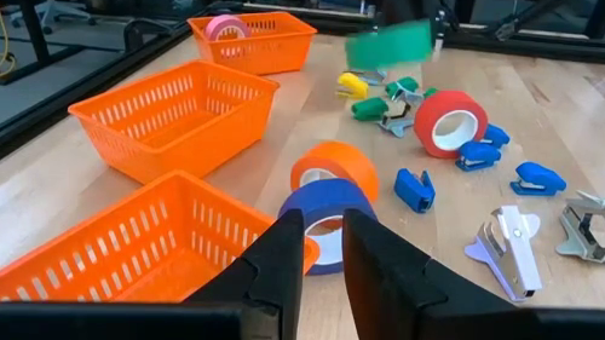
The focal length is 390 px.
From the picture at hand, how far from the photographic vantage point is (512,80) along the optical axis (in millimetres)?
566

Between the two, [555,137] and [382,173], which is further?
[555,137]

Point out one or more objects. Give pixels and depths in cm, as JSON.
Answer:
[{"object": "red roll", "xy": [450, 125], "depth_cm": 36.6}, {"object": "pink roll", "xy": [223, 27], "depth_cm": 53.1}, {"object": "blue roll", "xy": [323, 208], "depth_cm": 22.8}, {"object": "orange roll", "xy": [335, 166], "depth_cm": 26.5}]

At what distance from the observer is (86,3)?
343.1cm

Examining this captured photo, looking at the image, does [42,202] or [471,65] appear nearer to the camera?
[42,202]

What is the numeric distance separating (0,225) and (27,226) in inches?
0.76

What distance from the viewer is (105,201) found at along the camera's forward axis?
0.30m

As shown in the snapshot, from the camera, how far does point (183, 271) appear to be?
25.1 cm

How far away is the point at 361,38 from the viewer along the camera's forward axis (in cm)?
27.2

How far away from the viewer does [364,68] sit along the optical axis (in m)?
0.28

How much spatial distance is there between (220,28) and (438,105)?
1.058ft

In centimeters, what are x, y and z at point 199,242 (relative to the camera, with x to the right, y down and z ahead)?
(-6.8, 4.8, 25.6)

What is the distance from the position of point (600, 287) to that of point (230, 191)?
269 millimetres

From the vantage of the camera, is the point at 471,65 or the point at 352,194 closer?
the point at 352,194

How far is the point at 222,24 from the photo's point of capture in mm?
528

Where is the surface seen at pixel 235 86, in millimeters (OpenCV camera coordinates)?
(-69, -85, 395)

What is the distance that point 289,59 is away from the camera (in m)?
0.53

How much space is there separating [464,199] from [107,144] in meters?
0.30
